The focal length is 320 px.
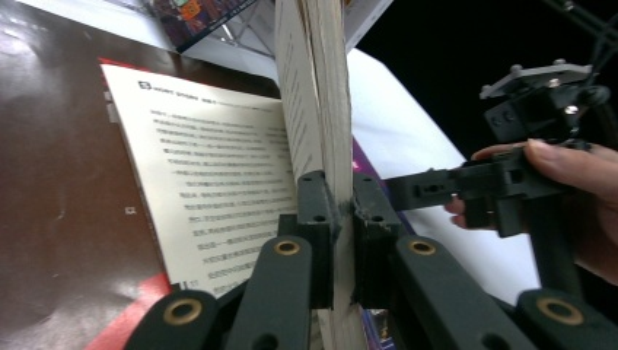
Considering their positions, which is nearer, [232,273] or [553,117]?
[232,273]

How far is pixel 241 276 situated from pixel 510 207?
0.18m

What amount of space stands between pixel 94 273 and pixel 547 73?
274 millimetres

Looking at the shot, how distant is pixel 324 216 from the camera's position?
81mm

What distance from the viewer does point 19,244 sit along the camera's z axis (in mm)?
93

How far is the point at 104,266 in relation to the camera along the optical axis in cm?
10.3

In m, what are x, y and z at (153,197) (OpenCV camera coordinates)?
(-0.064, 0.009, 0.131)

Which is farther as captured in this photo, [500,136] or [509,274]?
[509,274]

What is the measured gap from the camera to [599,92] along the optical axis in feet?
0.65

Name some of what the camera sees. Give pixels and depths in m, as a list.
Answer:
- dark brown cover (66, 190): 0.111 m

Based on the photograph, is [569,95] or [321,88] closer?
[321,88]

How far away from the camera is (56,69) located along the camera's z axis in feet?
0.47

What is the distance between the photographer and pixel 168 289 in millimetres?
111

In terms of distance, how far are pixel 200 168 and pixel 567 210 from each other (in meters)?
0.24

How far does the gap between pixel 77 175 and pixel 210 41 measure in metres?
0.19

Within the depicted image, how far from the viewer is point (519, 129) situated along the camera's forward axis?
9.02 inches

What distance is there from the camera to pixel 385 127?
0.40 m

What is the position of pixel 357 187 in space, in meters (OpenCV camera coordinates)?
(0.015, 0.004, 0.097)
